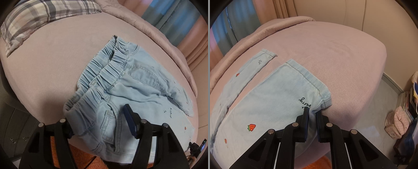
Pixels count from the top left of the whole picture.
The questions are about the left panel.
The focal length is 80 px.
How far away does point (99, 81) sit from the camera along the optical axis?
0.375 ft

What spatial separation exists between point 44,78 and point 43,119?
63 mm

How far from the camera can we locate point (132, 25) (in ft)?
1.577

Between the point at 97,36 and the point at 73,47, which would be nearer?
the point at 73,47

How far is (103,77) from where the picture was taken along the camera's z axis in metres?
0.116

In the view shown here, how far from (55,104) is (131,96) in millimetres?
117

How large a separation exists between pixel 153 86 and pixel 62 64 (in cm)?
18.4

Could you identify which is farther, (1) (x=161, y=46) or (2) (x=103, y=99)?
(1) (x=161, y=46)

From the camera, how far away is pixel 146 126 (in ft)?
0.207

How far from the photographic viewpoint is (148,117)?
0.407 feet

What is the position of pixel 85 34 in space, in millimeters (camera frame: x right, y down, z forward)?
(-53, -146, 193)

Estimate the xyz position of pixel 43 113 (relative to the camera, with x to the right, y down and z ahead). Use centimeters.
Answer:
(-8.2, 3.9, 8.0)

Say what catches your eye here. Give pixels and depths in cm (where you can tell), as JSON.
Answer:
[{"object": "plaid pillow", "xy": [39, 17]}, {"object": "orange rug", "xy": [80, 156]}, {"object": "pink bed", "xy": [52, 58], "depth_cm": 12.2}, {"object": "rolled pink quilt", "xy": [162, 43], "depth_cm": 45.0}]

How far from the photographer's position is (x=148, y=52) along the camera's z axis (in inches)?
11.40

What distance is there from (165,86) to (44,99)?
0.780ft

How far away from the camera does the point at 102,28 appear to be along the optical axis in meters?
0.253

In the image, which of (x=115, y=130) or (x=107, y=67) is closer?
(x=115, y=130)

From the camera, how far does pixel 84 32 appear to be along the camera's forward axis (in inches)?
7.75
